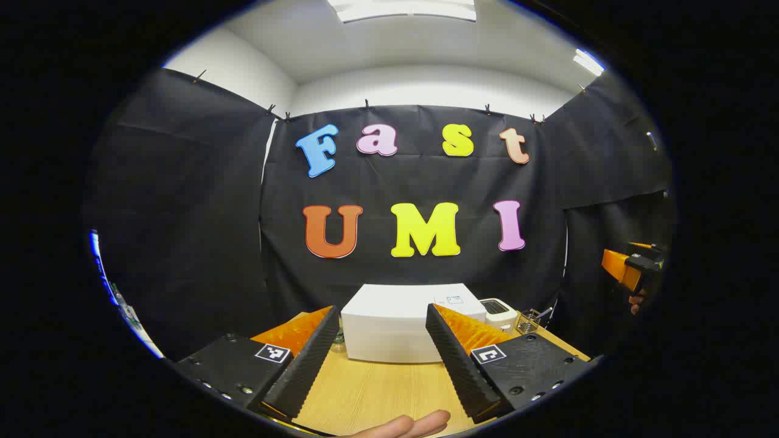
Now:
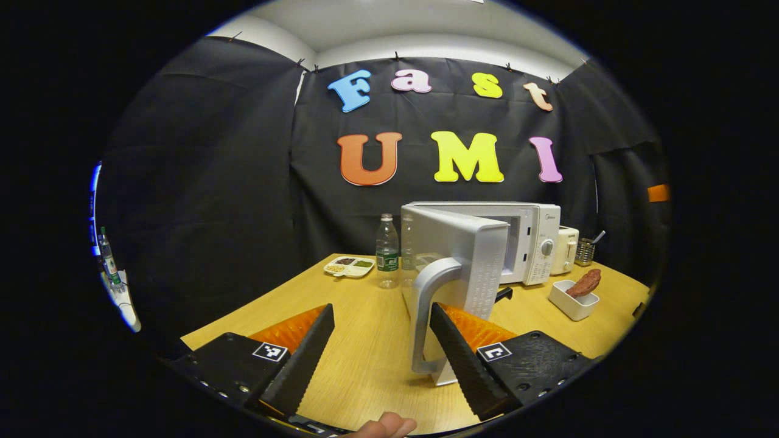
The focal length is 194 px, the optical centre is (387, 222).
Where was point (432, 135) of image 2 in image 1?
[392, 208]
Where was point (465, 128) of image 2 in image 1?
[427, 196]
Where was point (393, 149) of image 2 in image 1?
[353, 224]
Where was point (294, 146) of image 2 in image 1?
[264, 212]
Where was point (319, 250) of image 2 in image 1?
[292, 310]
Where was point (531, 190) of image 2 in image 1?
[488, 259]
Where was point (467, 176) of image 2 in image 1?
[423, 250]
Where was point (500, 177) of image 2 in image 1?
[456, 250]
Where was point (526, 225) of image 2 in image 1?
hidden
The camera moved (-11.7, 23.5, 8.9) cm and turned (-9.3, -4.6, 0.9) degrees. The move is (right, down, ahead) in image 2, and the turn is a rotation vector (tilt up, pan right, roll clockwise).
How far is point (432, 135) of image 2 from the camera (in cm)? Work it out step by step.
In image 1: (392, 208)
Lens distortion: too large to triangulate
Depth ≈ 82.9 cm
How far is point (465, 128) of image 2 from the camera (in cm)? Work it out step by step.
In image 1: (427, 196)
Lens distortion: too large to triangulate
Depth ≈ 80.5 cm
